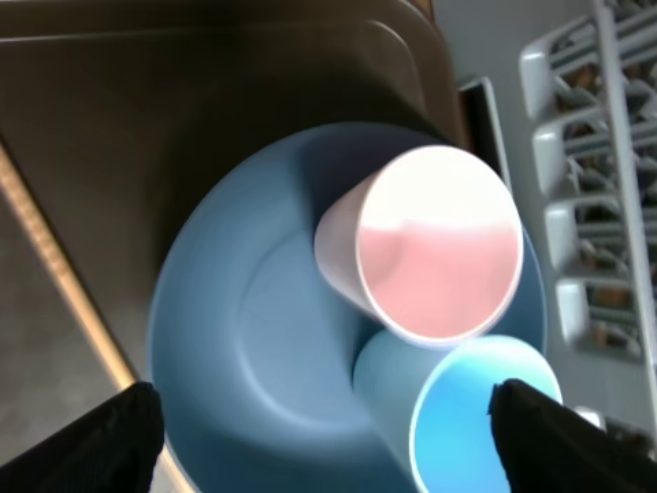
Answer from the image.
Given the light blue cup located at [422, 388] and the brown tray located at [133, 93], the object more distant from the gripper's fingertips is the brown tray.
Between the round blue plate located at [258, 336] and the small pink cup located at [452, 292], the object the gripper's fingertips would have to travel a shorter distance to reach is the small pink cup.
